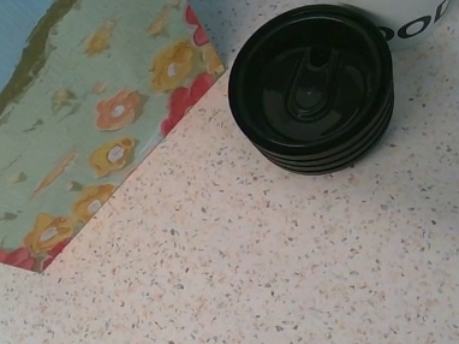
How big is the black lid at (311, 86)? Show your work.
True size ≈ 8.9 cm
Edge pixels: (230, 86), (392, 86)
Apparent size = 392 - 230 = 162 px
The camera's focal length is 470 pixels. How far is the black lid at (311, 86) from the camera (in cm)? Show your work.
Depth = focal length · true size / apparent size = 470 · 8.9 / 162 = 25.8 cm
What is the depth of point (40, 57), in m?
0.238
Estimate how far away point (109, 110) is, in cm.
29.9
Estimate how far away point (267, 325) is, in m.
0.283
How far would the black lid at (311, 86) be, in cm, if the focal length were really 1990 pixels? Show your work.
Depth = focal length · true size / apparent size = 1990 · 8.9 / 162 = 109.3 cm
